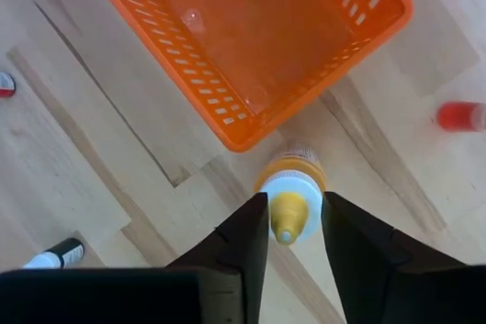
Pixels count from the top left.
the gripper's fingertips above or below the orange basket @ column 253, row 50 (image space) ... below
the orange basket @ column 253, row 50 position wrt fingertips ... 2 centimetres left; 5 centimetres up; 12 centimetres forward
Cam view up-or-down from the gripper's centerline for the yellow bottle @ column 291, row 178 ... up
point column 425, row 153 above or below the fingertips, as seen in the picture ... above
